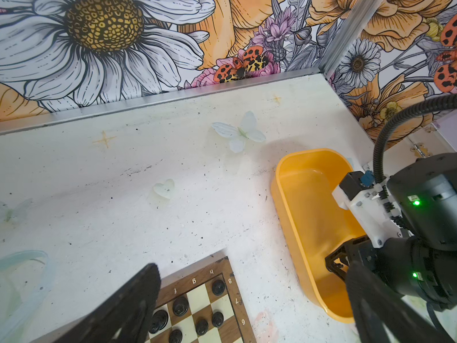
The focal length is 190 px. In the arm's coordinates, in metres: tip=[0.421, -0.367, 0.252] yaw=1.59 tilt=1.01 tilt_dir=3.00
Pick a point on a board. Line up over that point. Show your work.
Board: at (193, 286)
Going straight down, the gripper lands at: (215, 282)
Error right in the picture ≈ -0.029 m
Error up in the picture ≈ -0.004 m
Picture right, in the arm's axes = (cos(yaw), sin(yaw)) = (cos(1.59), sin(1.59)) = (-0.019, 1.000)
Picture up, in the arm's axes = (-sin(yaw), cos(yaw)) = (-1.000, -0.019)
Move = error right × picture right + error up × picture up = -0.029 × (-0.019, 1.000) + (-0.004) × (-1.000, -0.019) = (0.005, -0.029) m
New position = tip + move = (0.421, -0.367) + (0.005, -0.029) = (0.426, -0.396) m
Length of the move = √(0.005² + (-0.029)²) = 0.029 m
Lined up to begin with (within 0.02 m)? 0.029 ≥ 0.02, so no
